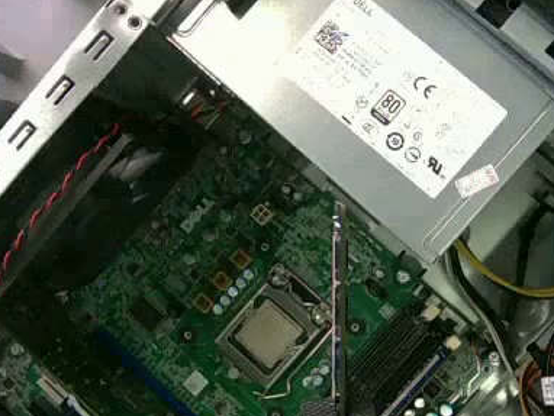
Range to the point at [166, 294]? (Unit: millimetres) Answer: 370
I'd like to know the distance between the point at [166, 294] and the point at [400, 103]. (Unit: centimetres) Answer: 21.6
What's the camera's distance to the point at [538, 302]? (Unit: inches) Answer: 13.7
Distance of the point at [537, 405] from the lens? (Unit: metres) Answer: 0.340
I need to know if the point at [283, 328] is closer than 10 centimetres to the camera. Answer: Nope.
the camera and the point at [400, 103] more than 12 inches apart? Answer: Nope.
